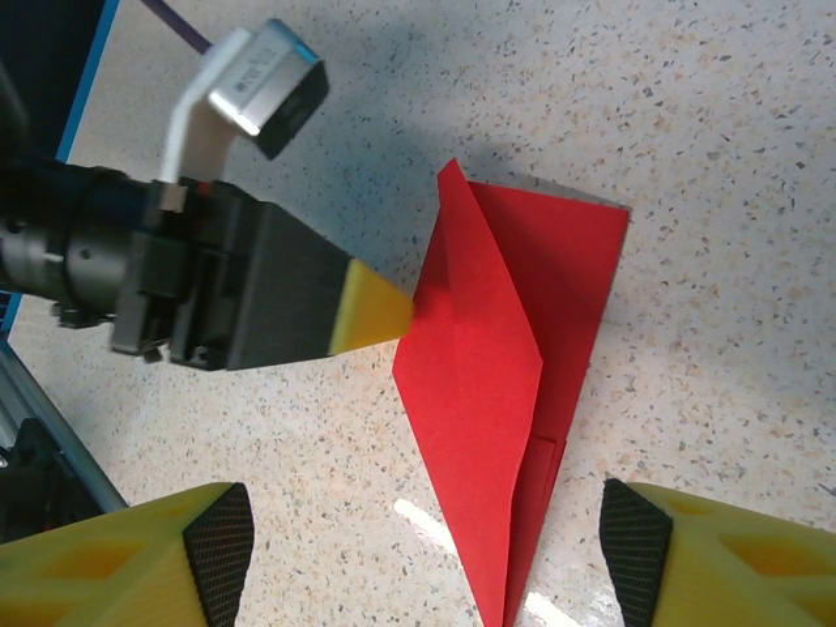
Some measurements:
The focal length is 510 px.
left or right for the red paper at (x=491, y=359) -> right
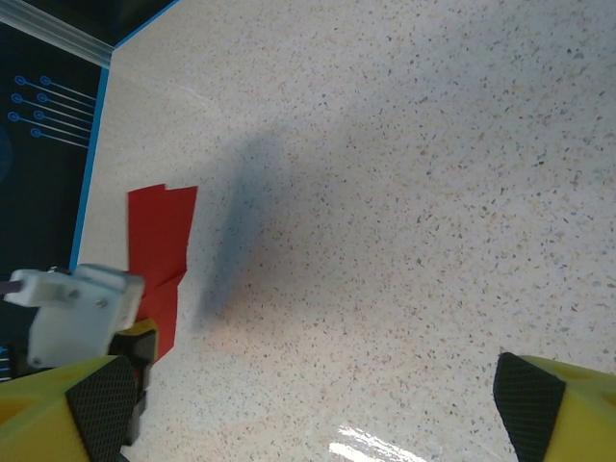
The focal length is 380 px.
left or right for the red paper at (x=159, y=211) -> left
